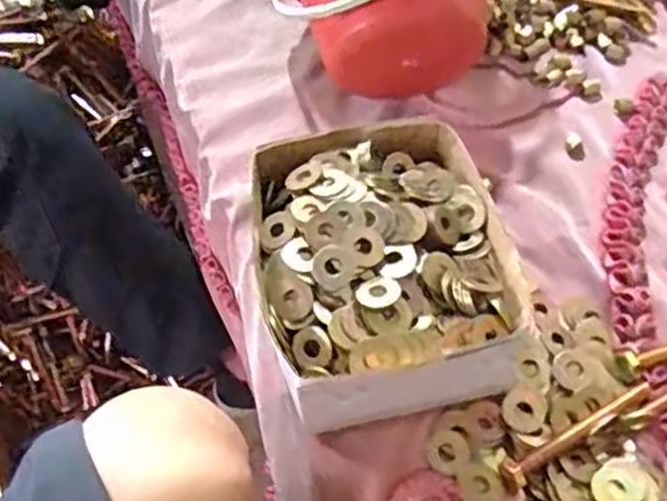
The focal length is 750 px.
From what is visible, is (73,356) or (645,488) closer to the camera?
(645,488)

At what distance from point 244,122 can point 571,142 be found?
249mm

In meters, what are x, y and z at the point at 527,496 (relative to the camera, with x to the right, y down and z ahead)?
(0.108, 0.136, 0.422)

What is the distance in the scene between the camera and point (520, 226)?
1.714 feet

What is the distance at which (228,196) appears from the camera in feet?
1.81

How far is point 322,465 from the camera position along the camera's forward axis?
44.1 cm

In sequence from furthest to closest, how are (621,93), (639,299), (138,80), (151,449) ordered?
(138,80) > (621,93) > (639,299) > (151,449)

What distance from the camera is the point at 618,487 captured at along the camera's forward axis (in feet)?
1.38

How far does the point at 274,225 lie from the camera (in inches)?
17.97

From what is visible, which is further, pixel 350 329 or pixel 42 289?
pixel 42 289

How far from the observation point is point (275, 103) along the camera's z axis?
23.27 inches

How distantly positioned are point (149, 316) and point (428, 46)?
1.784 ft

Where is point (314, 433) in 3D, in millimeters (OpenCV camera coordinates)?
(-11, 107, 440)

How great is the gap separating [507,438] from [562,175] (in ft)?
0.69

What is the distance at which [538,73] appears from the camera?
61.7 cm

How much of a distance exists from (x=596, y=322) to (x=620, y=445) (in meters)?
0.08

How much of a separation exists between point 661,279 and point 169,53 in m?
0.43

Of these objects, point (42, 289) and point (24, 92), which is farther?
point (42, 289)

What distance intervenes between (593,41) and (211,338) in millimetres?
564

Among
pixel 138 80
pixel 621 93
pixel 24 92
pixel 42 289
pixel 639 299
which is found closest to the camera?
pixel 639 299

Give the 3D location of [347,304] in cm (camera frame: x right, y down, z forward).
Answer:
(0.8, 3.0, 42.1)

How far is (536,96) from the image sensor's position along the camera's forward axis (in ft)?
1.99

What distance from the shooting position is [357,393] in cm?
40.9
